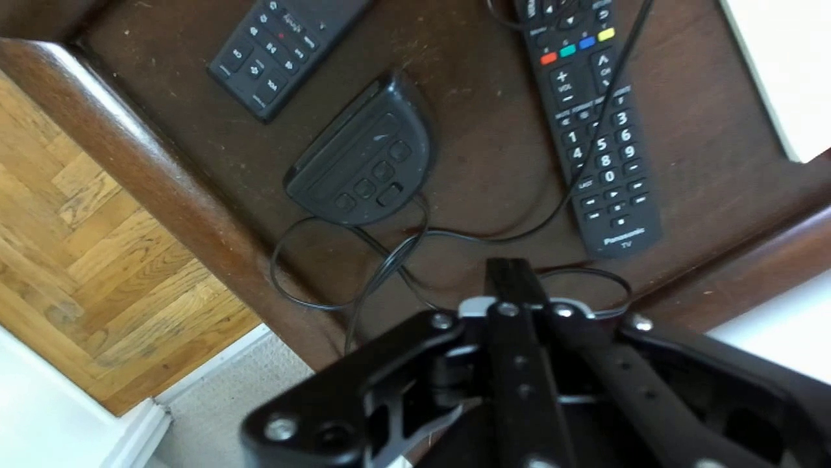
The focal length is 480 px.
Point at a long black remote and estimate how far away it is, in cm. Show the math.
Location: (572, 44)
Endpoints: (552, 133), (636, 111)
Span in the image = sqrt((636 - 552)^2 + (133 - 111)^2) = 87 px
True span ≈ 4.8 cm
Distance = focal length * true span / span in the image = 480 * 4.8 / 87 = 26.5 cm
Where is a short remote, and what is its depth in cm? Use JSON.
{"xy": [289, 31], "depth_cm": 26.5}
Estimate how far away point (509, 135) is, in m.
0.308
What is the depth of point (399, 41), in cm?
28.4
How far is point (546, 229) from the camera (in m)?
0.334
